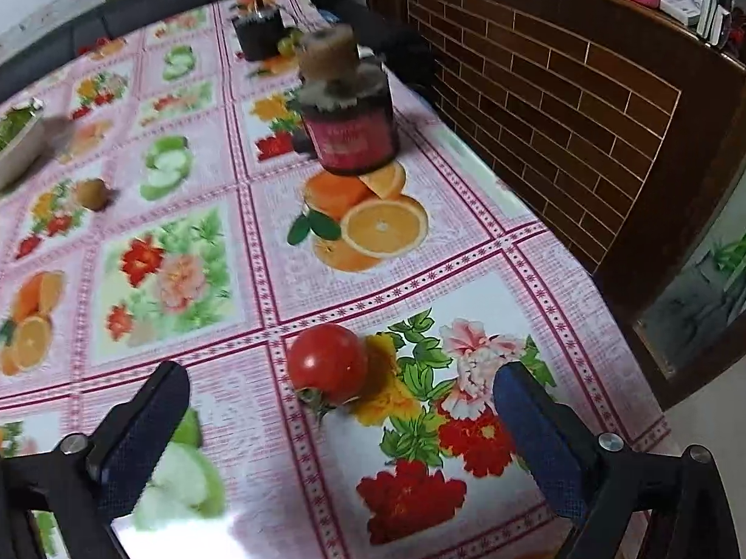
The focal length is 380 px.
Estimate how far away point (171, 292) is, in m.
0.199
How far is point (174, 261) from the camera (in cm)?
21.4
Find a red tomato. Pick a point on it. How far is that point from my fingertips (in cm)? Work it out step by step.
Where the fingertips would meet: pixel (344, 359), depth ≈ 12.9 cm
Red tomato: pixel (325, 358), depth ≈ 13.6 cm
Forward = object depth - fingertip depth = 13.6 - 12.9 = 0.7 cm
Right of the fingertips ≈ -0.7 cm
Down from the fingertips ≈ 0.1 cm
Distance = √(forward² + right² + down²) = √(0.7² + (-0.7)² + 0.1²) = 1.0 cm
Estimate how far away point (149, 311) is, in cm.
19.2
